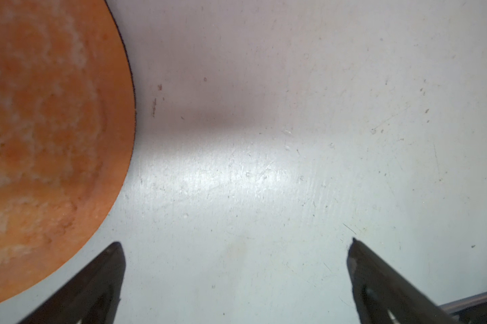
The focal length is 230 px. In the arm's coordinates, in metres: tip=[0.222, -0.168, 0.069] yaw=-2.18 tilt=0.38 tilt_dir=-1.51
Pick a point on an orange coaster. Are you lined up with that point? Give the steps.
Orange coaster: at (22, 113)
Going straight down, the gripper lands at: (206, 189)
Offset right in the picture ≈ -0.087 m
Offset up in the picture ≈ 0.054 m
Picture right, in the arm's axes = (cos(yaw), sin(yaw)) = (cos(-2.18), sin(-2.18)) = (-0.572, -0.820)
Picture up, in the arm's axes = (-sin(yaw), cos(yaw)) = (0.820, -0.572)
Move = offset right × picture right + offset up × picture up = -0.087 × (-0.572, -0.820) + 0.054 × (0.820, -0.572) = (0.094, 0.040) m
Target = tip + move = (0.222, -0.168) + (0.094, 0.040) = (0.316, -0.128) m
Distance to move = √(0.094² + 0.040²) = 0.102 m
Lined up (within 0.02 m)? 0.102 ≥ 0.02, so no
